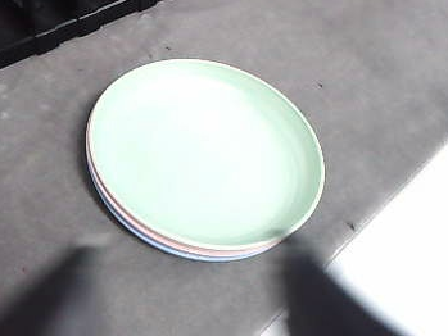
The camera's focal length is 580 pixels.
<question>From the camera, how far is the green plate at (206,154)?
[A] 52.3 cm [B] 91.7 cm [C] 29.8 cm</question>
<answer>[A]</answer>
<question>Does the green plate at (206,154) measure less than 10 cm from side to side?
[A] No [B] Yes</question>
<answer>[A]</answer>
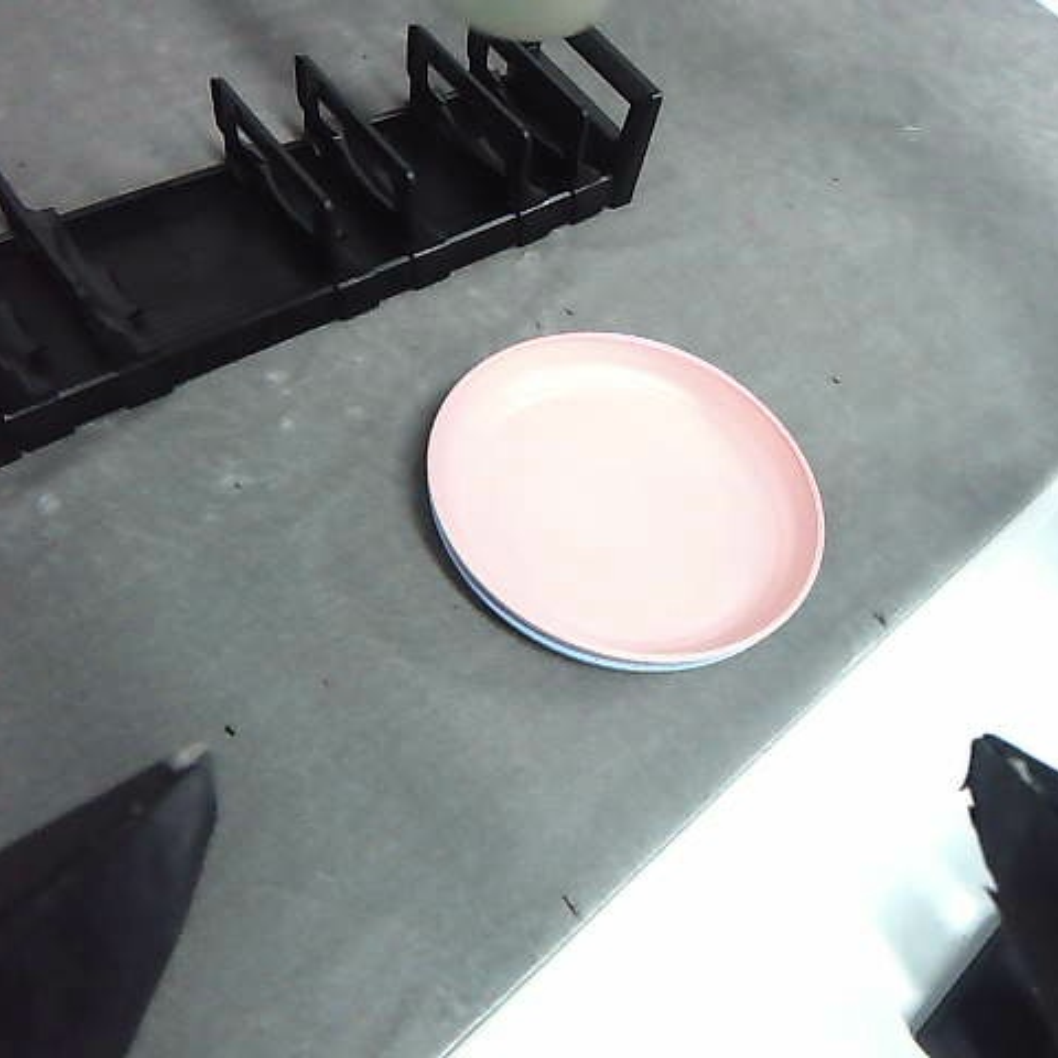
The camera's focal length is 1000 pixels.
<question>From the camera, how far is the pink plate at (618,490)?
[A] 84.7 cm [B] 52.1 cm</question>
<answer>[B]</answer>
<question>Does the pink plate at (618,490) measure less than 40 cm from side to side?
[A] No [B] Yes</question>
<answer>[B]</answer>
